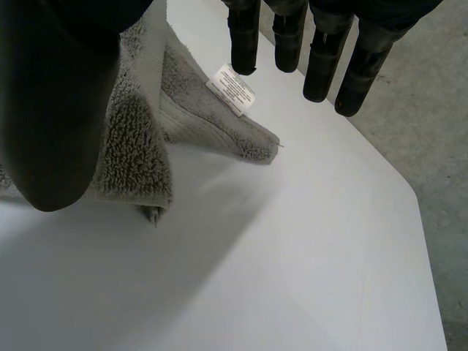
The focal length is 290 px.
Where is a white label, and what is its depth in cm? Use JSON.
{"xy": [232, 89], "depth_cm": 28.6}
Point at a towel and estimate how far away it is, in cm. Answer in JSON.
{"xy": [183, 102], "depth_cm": 25.2}
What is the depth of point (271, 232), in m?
0.229
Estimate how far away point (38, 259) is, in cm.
12.3
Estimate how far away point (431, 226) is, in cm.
66.7
